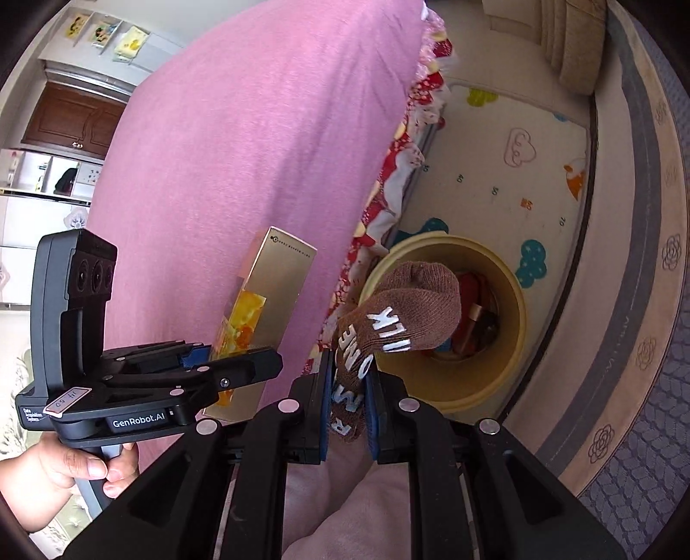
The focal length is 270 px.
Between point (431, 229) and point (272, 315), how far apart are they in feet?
1.927

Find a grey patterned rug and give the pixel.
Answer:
(647, 301)

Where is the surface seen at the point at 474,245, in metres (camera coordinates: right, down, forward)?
(0.203, -0.068, 0.373)

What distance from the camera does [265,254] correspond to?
0.161 metres

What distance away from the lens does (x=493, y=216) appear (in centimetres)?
58.3

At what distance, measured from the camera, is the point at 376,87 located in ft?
0.998

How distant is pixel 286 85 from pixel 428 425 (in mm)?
344

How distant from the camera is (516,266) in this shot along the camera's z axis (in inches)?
21.91

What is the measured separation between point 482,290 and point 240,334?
529 mm

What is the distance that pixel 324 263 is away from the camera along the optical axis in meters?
0.393

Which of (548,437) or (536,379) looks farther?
(536,379)

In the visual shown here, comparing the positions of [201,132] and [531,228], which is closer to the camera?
[201,132]

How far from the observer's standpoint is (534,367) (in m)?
0.497

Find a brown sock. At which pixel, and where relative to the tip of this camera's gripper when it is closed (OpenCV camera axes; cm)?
[401, 315], offset (2.1, -2.7, -3.0)

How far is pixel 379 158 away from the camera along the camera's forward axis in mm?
388

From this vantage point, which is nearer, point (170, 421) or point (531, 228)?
point (170, 421)

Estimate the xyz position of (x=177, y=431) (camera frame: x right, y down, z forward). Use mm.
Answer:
(-74, 63, 87)

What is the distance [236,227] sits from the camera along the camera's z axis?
277mm

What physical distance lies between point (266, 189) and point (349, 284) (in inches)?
12.73

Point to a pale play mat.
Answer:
[516,141]
